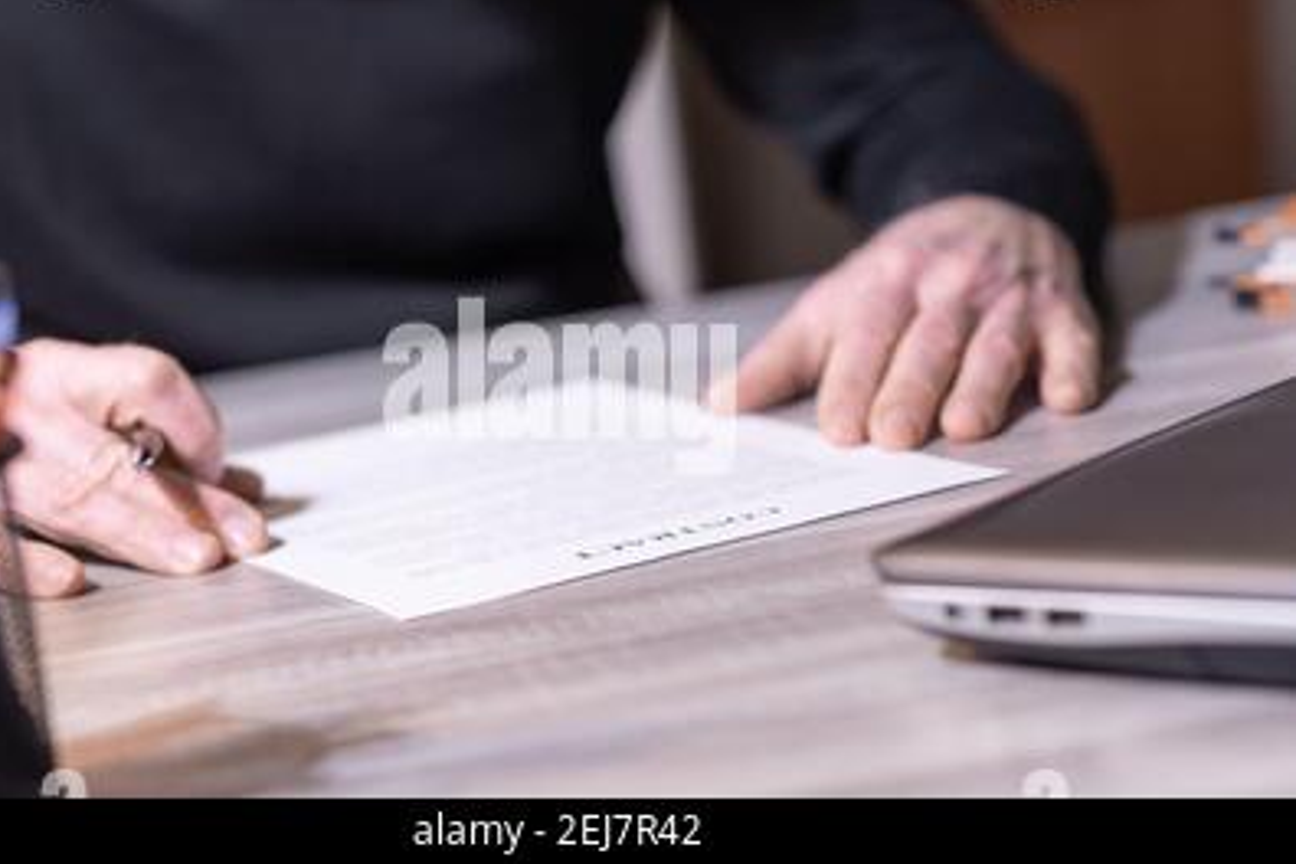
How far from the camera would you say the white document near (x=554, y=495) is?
Measured from the camera, the white document near (x=554, y=495) is 102 centimeters away.
